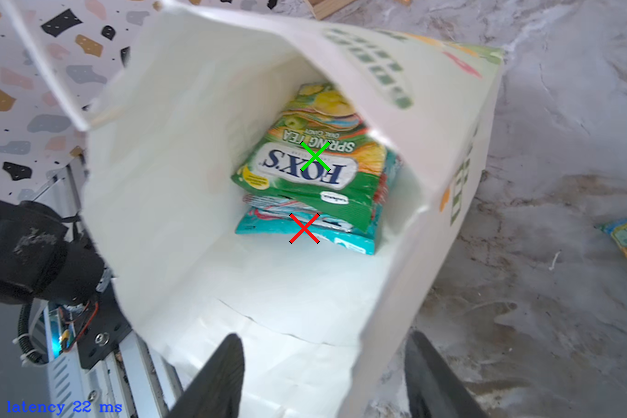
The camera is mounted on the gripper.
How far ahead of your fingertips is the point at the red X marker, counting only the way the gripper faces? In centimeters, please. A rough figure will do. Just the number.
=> 11
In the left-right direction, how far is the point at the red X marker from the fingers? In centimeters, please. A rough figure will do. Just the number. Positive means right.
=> -1
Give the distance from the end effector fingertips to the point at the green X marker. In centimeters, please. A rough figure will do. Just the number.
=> 14
